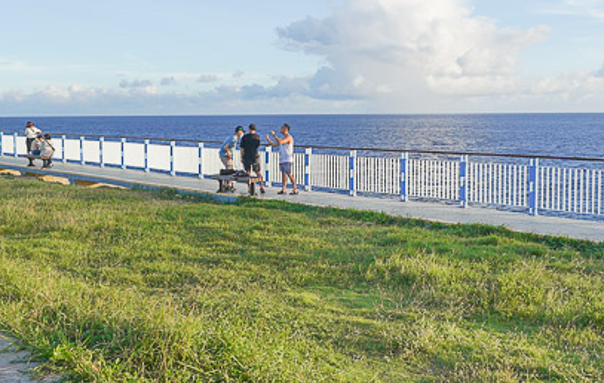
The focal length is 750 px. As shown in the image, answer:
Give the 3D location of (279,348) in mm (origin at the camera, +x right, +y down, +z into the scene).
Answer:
(-156, 1058, 5186)

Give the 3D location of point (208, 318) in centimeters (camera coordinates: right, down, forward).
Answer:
(-77, 103, 621)

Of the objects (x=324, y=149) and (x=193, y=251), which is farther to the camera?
(x=324, y=149)

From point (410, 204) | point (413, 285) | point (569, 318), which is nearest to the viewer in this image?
point (569, 318)

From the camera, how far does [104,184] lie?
62.3ft

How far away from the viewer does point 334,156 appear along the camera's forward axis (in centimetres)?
1772

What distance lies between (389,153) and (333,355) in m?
11.9

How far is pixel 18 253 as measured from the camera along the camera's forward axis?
907 cm

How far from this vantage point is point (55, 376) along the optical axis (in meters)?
4.44

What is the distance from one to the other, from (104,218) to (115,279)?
4.33 m

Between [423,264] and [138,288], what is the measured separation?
3.21 m

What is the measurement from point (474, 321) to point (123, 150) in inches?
729

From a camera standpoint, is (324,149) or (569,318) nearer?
(569,318)

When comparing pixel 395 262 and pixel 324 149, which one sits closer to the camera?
pixel 395 262

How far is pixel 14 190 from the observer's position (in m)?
16.0

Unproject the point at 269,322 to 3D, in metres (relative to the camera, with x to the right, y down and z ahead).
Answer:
(-0.27, 1.06, 6.19)

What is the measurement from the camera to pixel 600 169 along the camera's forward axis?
1430cm

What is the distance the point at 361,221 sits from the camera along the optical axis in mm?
12921

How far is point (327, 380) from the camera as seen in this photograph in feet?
15.3

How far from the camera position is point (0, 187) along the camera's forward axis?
1670cm

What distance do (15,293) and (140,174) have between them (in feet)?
50.7

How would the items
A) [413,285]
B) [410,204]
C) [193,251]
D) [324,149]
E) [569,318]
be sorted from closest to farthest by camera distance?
[569,318] → [413,285] → [193,251] → [410,204] → [324,149]

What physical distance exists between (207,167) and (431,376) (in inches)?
652
